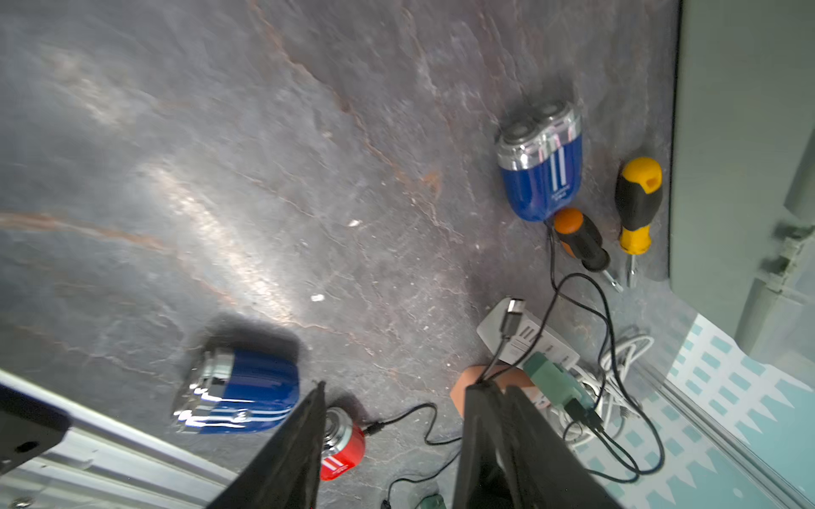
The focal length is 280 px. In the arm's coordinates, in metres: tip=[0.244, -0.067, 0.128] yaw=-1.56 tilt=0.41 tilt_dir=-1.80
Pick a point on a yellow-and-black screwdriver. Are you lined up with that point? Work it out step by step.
Yellow-and-black screwdriver: at (638, 195)
Where the gripper would land: (341, 236)
Gap right in the picture ≈ 0.246 m
Gap up in the picture ≈ -0.003 m
Picture right, in the arm's axes = (cos(yaw), sin(yaw)) = (cos(-1.56), sin(-1.56)) = (0.011, -1.000)
Picture up, in the arm's axes = (-sin(yaw), cos(yaw)) = (1.000, 0.011)
Move = gap right × picture right + gap up × picture up = 0.246 × (0.011, -1.000) + (-0.003) × (1.000, 0.011) = (0.000, -0.246) m
Target = tip + move = (0.244, -0.067) + (0.000, -0.246) = (0.244, -0.313) m
Length of the move = √(0.000² + (-0.246)²) = 0.246 m
Lined up (within 0.02 m)? 0.246 ≥ 0.02, so no
